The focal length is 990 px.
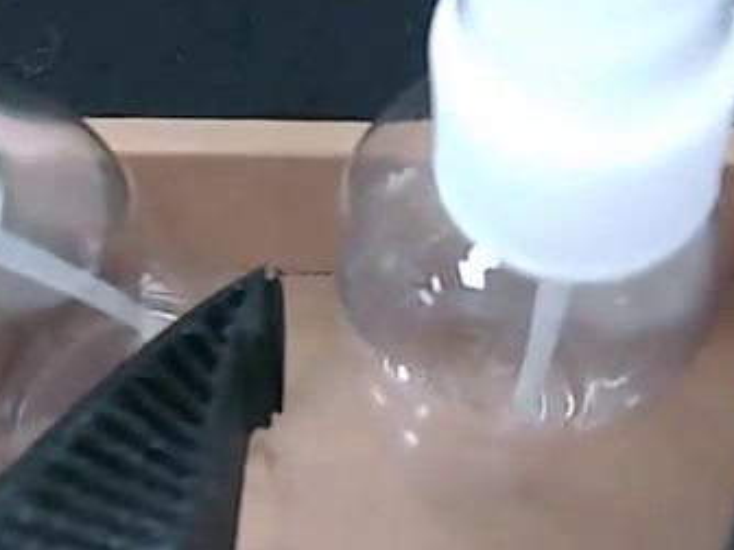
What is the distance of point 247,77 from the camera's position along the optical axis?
204 mm

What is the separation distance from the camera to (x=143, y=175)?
0.511ft

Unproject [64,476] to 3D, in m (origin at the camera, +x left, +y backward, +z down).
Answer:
(0.029, -0.098, 0.019)

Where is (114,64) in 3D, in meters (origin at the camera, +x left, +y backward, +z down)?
(0.052, -0.204, -0.044)

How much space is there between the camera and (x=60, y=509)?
0.312ft

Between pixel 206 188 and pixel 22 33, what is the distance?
75mm

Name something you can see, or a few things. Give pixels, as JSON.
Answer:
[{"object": "capped bottle", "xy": [593, 75]}]

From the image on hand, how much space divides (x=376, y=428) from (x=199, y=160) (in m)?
0.061

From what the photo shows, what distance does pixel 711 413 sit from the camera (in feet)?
0.591

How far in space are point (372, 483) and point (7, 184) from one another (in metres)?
0.097

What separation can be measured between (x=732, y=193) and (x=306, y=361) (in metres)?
0.081

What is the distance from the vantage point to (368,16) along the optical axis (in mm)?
208

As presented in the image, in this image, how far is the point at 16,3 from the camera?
0.208 m

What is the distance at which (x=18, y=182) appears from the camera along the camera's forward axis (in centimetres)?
10.4

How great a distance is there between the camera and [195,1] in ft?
0.684
